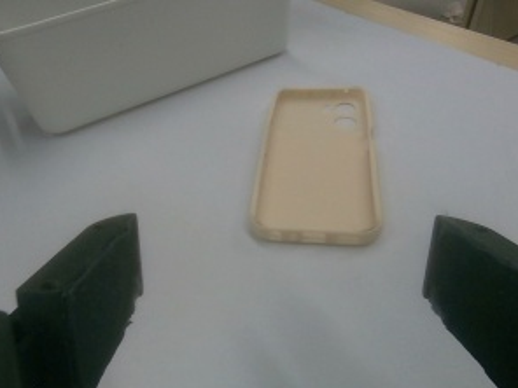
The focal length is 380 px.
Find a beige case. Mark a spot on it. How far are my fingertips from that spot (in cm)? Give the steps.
Where the fingertips would meet: pixel (278, 231), depth ≈ 11.2 cm
Beige case: pixel (317, 189), depth ≈ 26.1 cm
Forward = object depth - fingertip depth = 26.1 - 11.2 = 14.9 cm
Right of the fingertips ≈ 3.9 cm
Down from the fingertips ≈ -2.0 cm
Straight-line distance = √(forward² + right² + down²) = √(14.9² + 3.9² + (-2.0)²) = 15.5 cm
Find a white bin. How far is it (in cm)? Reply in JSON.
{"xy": [91, 56], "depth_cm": 30.7}
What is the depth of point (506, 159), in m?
0.26
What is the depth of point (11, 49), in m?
0.28
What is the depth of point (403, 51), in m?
0.39
